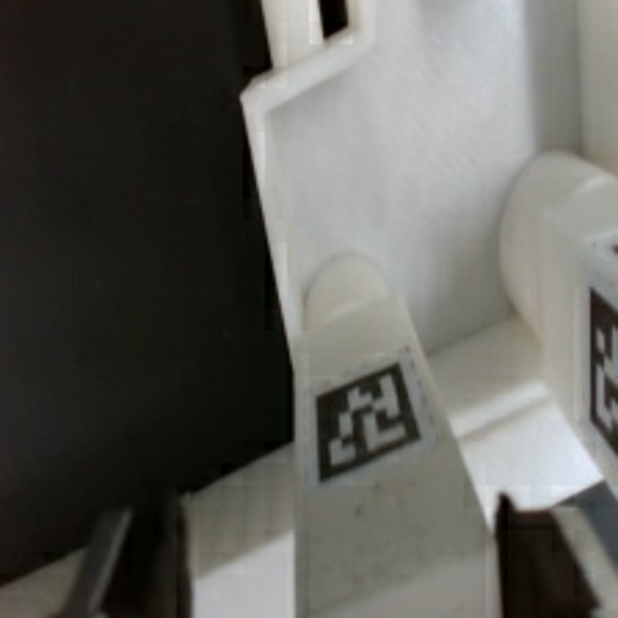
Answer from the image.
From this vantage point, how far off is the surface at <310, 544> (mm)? approximately 80 mm
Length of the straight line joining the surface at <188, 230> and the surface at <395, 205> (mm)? approximately 67 mm
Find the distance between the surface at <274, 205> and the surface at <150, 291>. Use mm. approximately 51 mm
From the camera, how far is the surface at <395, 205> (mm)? approximately 141 mm
